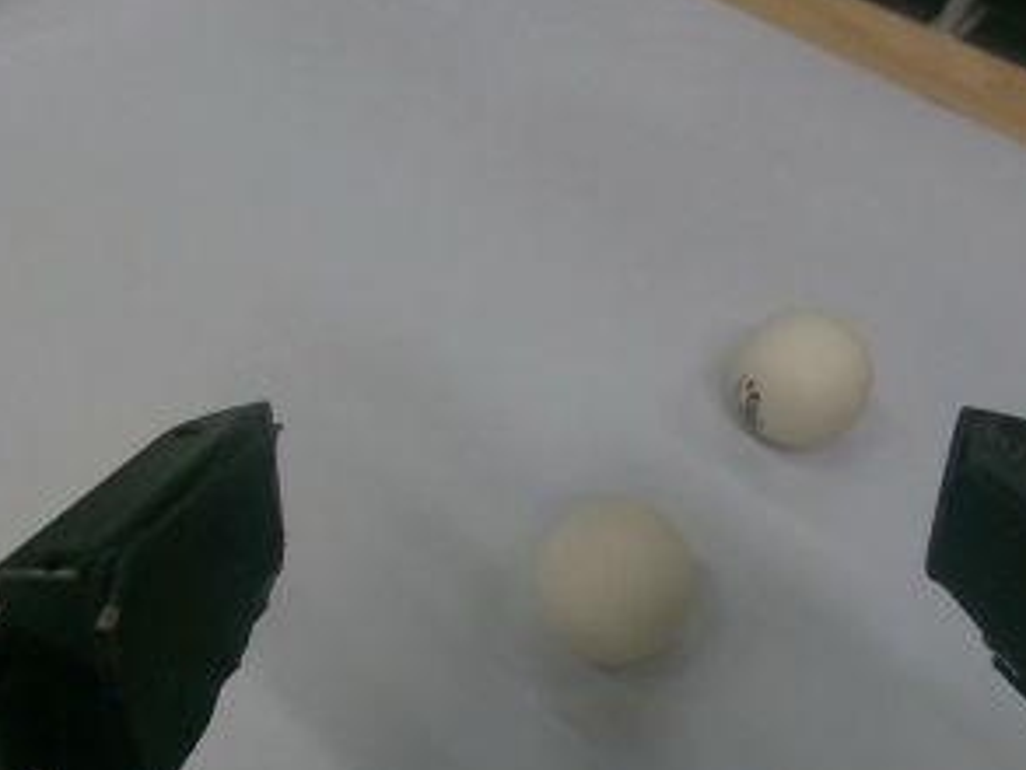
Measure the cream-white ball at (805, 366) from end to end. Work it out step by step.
True size ≈ 3.8 cm
Edge pixels: (805, 313), (805, 446)
Size in the image = 446 − 313 = 133 px
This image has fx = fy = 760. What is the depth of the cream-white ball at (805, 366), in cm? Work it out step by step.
Depth = focal length × true size / size in the image = 760 × 3.8 / 133 = 21.7 cm
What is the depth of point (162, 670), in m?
0.07
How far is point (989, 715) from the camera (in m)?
0.20
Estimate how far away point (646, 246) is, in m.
0.29
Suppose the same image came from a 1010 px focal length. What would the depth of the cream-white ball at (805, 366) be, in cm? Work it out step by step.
Depth = focal length × true size / size in the image = 1010 × 3.8 / 133 = 28.9 cm
